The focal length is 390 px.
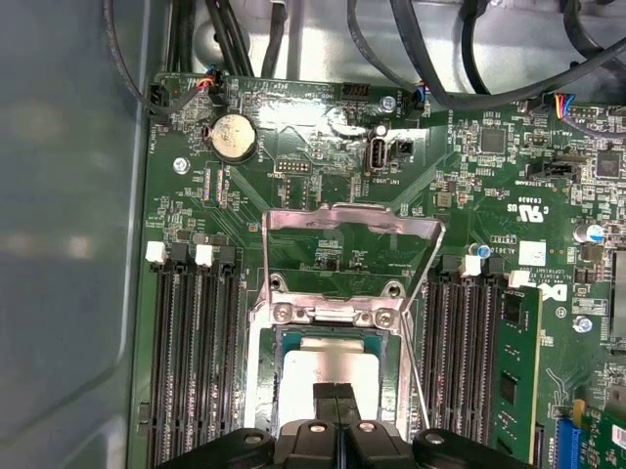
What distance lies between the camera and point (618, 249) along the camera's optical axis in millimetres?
186

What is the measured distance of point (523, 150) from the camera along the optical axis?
0.185 m

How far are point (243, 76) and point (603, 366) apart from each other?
0.221m

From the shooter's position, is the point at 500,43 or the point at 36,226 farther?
the point at 500,43

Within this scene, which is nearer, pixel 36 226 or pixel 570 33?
pixel 36 226

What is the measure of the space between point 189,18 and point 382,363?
0.195m

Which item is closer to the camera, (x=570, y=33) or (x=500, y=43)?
(x=570, y=33)

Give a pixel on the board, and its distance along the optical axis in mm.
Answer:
(292, 136), 182 mm

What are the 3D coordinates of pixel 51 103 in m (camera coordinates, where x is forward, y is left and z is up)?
(0.114, 0.077, 0.040)

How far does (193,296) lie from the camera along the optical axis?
0.176 meters

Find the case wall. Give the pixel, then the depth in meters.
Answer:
(69,194), 0.126 meters

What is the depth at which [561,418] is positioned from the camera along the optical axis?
0.603ft

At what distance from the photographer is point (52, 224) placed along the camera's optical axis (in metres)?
0.118

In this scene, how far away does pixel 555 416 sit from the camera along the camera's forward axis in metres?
0.184

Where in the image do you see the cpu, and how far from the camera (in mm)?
[304, 371], 172 mm

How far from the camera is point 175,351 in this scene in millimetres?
176

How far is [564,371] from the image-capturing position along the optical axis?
18.4 centimetres

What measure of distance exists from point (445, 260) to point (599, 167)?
9.5 centimetres

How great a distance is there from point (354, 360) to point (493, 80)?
0.157 m

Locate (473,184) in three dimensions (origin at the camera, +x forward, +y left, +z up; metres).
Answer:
(0.184, -0.078, 0.026)
